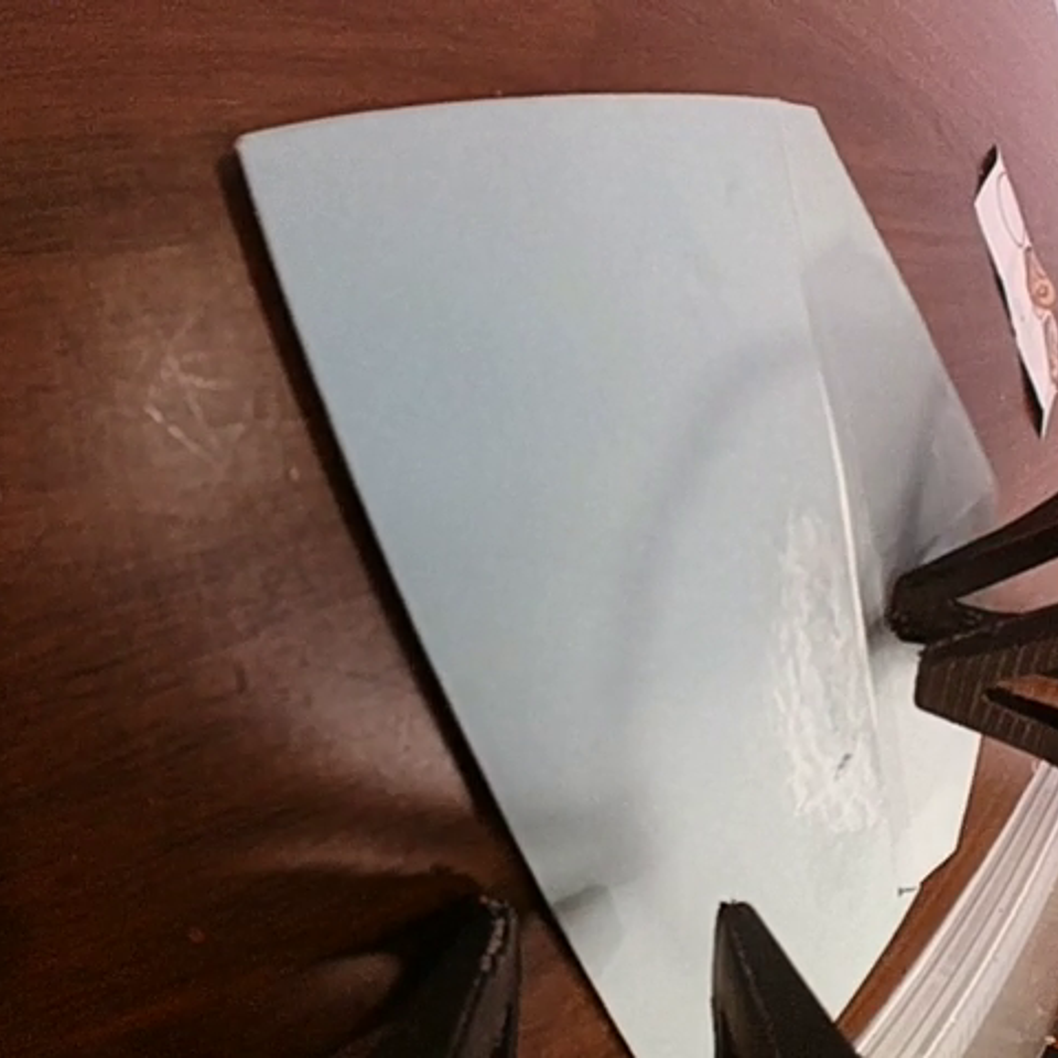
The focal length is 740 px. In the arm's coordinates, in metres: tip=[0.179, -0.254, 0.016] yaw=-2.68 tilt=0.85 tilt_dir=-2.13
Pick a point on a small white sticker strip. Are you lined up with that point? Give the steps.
Small white sticker strip: pixel (1023, 289)
Where the gripper would land if lowered vertically: (561, 907)
Error right in the image: about 0.240 m
Error up in the image: about 0.159 m
Image right, in the arm's axes = (cos(yaw), sin(yaw)) = (cos(-2.68), sin(-2.68)) = (-0.895, -0.445)
Image up, in the arm's axes = (-sin(yaw), cos(yaw)) = (0.445, -0.895)
Move = error right * image right + error up * image up = 0.240 * (-0.895, -0.445) + 0.159 * (0.445, -0.895) = (-0.144, -0.249) m
New position = tip + move = (0.179, -0.254) + (-0.144, -0.249) = (0.035, -0.503) m
Length of the move = sqrt((-0.144)^2 + (-0.249)^2) = 0.288 m
Lined up (within 0.02 m)? 0.288 >= 0.02, so no
